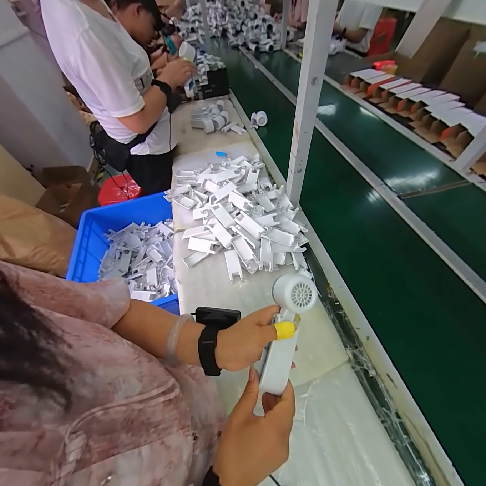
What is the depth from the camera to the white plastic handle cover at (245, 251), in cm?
59.6
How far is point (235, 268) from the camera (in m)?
0.603
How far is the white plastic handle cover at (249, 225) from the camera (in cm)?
63.0
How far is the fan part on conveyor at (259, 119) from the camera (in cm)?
109.3
